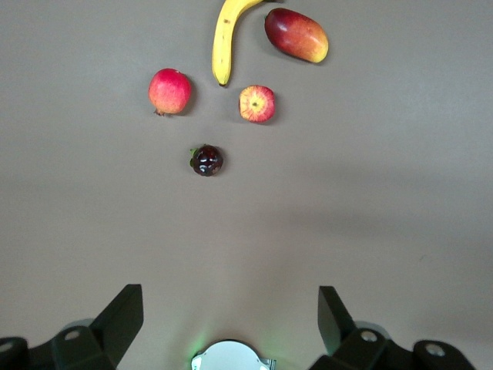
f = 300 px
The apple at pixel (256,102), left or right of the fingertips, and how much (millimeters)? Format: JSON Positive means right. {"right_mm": 22}
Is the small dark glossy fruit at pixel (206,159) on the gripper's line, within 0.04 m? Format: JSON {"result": false}
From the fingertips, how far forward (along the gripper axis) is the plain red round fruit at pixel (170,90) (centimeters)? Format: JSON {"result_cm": 37.7}
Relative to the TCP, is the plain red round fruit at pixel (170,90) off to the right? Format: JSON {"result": false}
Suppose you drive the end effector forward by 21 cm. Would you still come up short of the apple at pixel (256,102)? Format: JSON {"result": true}
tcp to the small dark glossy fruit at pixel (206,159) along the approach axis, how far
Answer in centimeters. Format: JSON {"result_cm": 40.8}
